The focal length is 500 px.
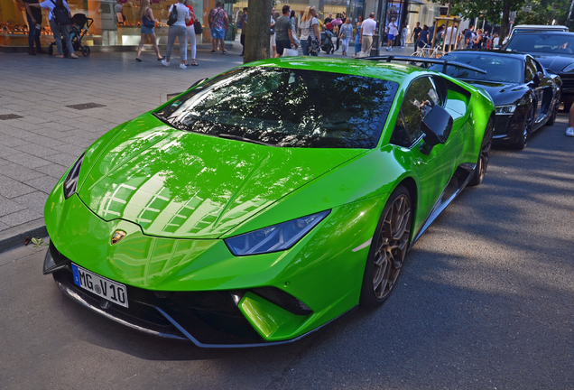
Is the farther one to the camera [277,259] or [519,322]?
[519,322]

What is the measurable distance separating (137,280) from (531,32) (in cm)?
1313

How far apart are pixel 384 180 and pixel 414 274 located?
1.00 metres

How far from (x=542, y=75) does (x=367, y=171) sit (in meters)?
6.97

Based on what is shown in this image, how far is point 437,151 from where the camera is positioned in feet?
12.0

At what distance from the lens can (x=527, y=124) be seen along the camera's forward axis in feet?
24.3

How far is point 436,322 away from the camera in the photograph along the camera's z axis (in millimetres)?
2906

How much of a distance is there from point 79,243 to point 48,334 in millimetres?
578

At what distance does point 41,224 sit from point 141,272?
197 cm

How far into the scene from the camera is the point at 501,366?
2.54 meters

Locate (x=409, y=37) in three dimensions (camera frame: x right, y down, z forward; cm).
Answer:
(993, -1278, 4050)

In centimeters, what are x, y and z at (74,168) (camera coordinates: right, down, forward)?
(-131, -16, 308)

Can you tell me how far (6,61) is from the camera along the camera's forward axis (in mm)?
12852

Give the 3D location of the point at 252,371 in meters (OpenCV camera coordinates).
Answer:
(-0.17, 0.84, 2.39)

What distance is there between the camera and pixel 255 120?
3291mm

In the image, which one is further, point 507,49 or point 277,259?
point 507,49

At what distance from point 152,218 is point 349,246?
965 mm

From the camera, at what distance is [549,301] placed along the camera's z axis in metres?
3.24

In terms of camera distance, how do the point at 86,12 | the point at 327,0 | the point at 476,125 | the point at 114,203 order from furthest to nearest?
the point at 327,0
the point at 86,12
the point at 476,125
the point at 114,203

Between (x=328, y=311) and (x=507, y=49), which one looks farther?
(x=507, y=49)

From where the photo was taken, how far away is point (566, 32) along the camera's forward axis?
12.1 metres

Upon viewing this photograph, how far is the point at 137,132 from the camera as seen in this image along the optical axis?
3312 millimetres

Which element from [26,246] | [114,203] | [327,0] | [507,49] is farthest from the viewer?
[327,0]
